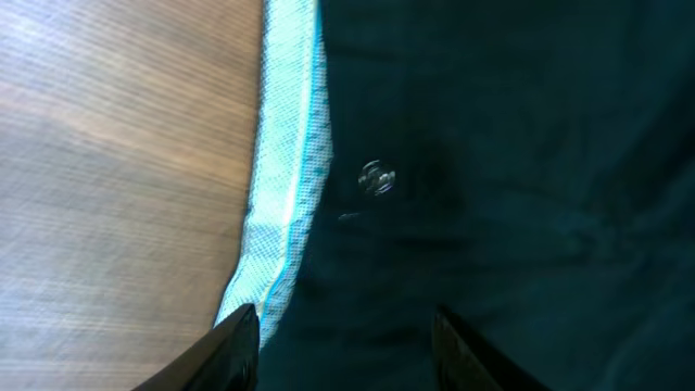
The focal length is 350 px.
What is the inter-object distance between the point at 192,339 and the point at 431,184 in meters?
0.141

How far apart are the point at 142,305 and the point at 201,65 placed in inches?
4.18

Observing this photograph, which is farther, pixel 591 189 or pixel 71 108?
pixel 591 189

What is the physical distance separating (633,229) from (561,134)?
0.105 metres

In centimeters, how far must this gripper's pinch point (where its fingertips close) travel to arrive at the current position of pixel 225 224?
8.5

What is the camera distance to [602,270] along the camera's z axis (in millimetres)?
246

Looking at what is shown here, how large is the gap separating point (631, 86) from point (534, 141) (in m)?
0.079

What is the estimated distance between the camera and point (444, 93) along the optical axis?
0.178 meters

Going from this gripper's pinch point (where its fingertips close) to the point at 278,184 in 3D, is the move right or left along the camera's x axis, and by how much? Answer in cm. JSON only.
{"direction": "left", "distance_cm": 3.1}

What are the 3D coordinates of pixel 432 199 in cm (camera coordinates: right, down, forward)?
(4.5, 0.1, 19.1)

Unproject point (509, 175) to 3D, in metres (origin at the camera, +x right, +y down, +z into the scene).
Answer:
(0.093, -0.012, 0.203)

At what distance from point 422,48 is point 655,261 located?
0.248 meters

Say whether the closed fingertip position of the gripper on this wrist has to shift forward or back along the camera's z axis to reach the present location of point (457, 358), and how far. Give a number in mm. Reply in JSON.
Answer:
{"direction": "back", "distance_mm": 23}

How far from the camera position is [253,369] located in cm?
8.9

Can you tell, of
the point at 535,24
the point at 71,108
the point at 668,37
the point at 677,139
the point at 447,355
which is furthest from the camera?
the point at 677,139

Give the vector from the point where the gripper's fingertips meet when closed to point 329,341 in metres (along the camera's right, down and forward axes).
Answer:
(-0.009, 0.044, 0.094)

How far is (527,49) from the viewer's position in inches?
7.34

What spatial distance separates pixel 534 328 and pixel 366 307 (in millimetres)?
131

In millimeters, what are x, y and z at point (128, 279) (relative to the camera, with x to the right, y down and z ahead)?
(-94, 36, 150)

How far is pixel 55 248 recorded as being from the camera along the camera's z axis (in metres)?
0.138

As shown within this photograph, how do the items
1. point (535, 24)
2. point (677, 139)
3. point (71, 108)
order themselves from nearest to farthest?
point (71, 108), point (535, 24), point (677, 139)

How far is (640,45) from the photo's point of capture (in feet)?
0.692

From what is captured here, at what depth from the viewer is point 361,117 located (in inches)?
6.58

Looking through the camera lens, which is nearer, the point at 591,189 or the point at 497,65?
the point at 497,65

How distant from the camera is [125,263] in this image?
14.8 centimetres

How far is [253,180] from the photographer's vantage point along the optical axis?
0.157 metres

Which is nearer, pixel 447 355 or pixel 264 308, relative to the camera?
pixel 447 355
